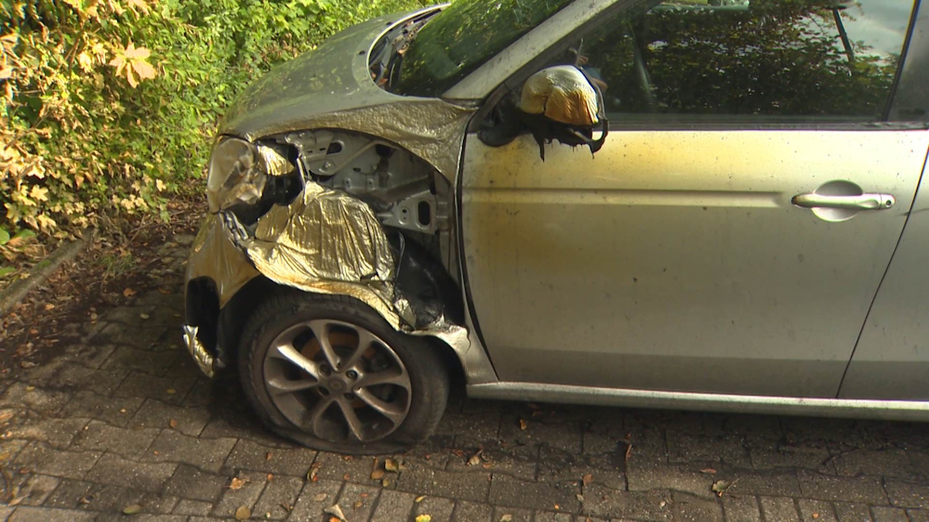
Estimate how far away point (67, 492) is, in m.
2.686
